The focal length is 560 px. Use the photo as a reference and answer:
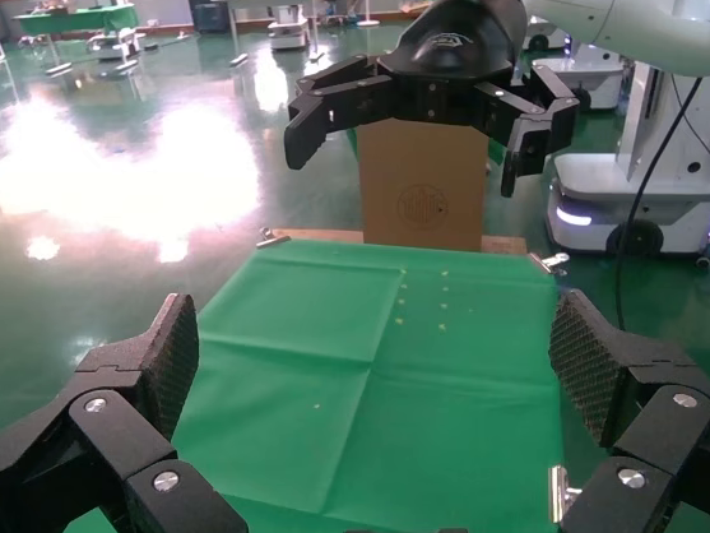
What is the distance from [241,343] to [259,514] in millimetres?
293

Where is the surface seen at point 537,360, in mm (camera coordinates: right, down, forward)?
(258, 133, 791)

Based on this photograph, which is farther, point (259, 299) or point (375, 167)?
point (375, 167)

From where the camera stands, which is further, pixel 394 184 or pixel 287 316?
pixel 394 184

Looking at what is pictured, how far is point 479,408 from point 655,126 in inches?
62.72

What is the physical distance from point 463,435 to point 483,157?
1034mm

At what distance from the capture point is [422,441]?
67.8 cm

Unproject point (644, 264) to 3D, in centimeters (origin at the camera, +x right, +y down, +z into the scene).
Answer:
(105.1, -0.6, 204.2)

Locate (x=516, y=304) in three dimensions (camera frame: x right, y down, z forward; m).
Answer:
(0.263, 0.062, 0.910)

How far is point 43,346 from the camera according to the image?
1879 millimetres

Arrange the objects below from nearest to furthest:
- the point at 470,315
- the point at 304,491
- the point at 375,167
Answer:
the point at 304,491 < the point at 470,315 < the point at 375,167

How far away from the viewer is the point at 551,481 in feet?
2.04

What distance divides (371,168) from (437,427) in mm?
1040

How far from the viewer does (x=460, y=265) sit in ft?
3.32

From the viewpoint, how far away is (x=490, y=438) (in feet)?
2.23

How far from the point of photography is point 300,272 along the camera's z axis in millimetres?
1004

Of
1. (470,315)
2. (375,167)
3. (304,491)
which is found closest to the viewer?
(304,491)

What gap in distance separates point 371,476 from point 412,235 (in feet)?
3.75

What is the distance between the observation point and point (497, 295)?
0.93 m

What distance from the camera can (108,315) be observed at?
2.01 m

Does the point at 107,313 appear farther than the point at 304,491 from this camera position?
Yes

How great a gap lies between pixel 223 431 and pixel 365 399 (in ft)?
0.62

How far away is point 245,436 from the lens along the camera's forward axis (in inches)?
26.86
